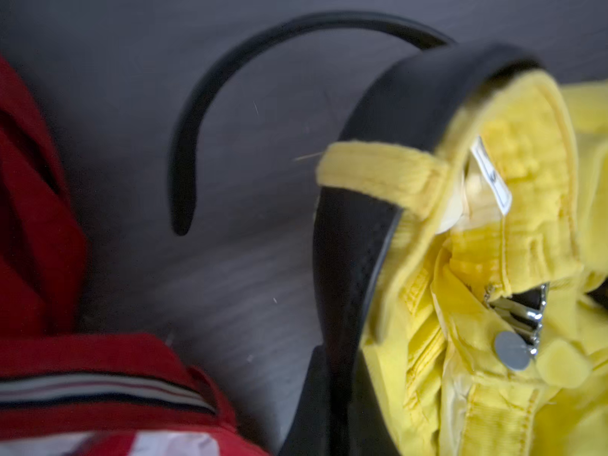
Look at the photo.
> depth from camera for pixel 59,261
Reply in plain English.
The depth at pixel 59,261 is 17.0 centimetres.
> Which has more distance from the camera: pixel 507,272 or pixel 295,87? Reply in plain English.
Depth comparison of pixel 295,87 and pixel 507,272: the farther is pixel 295,87.
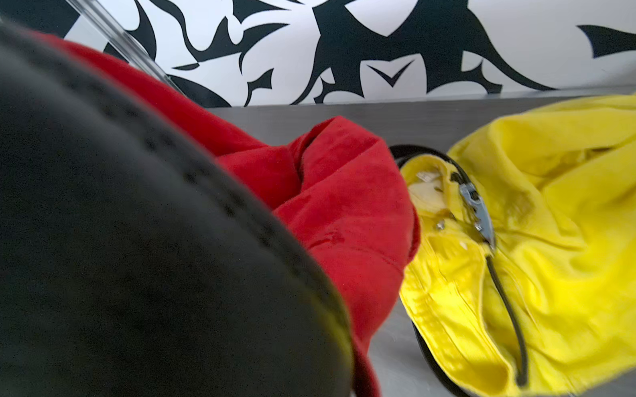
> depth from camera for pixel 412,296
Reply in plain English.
The depth at pixel 412,296 is 34.4 centimetres.
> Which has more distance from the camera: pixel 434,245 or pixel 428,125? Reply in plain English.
Depth comparison of pixel 428,125 and pixel 434,245: the farther is pixel 428,125.
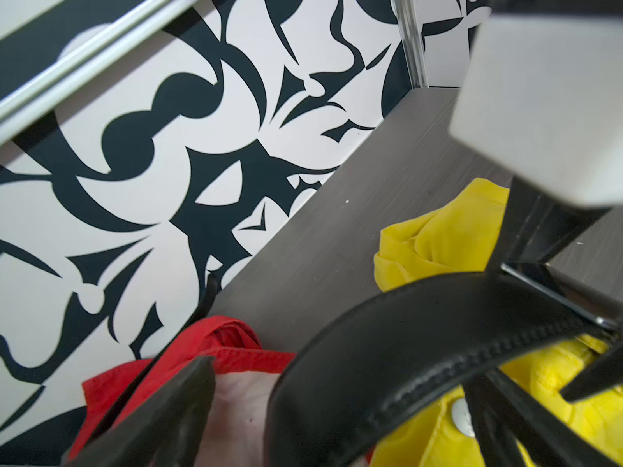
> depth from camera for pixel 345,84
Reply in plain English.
The depth at pixel 345,84 is 61.8 centimetres.
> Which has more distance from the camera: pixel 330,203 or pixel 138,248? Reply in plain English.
Depth comparison of pixel 138,248 and pixel 330,203: the farther is pixel 330,203.
